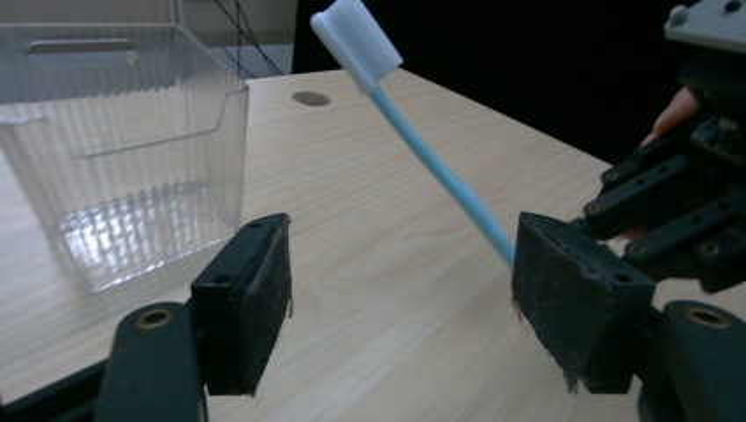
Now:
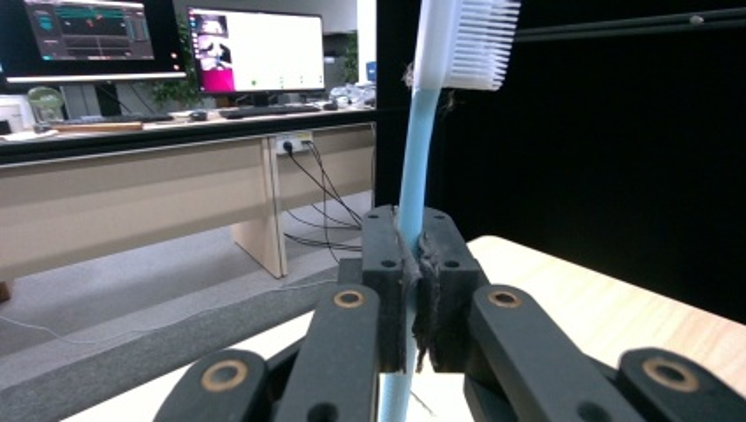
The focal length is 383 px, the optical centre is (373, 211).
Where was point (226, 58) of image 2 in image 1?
out of view
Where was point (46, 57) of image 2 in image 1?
out of view
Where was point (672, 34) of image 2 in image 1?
out of view
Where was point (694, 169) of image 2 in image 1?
[592, 44]
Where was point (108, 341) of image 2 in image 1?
out of view
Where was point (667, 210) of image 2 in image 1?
[561, 83]
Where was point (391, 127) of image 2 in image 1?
out of view
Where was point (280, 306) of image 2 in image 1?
hidden
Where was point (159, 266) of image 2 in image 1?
hidden
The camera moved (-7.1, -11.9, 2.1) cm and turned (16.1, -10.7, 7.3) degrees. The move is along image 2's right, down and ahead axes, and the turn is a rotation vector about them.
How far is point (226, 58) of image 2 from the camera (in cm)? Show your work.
In image 1: out of view, so can't triangulate
Depth ≈ 160.4 cm
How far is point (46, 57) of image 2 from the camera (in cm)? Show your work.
In image 1: out of view, so can't triangulate
Depth ≈ 133.8 cm
